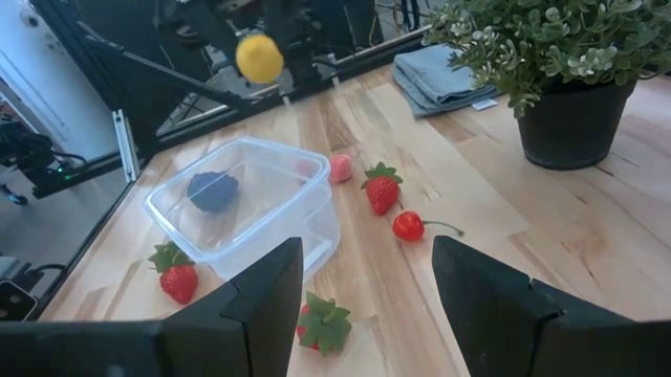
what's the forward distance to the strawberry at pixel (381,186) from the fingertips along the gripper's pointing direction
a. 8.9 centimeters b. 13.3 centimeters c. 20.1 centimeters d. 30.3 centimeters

c.

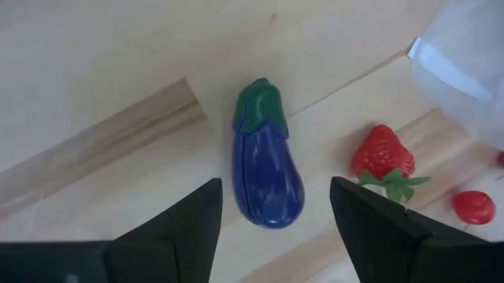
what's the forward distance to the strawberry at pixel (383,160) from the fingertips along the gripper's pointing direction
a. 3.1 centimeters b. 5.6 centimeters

a.

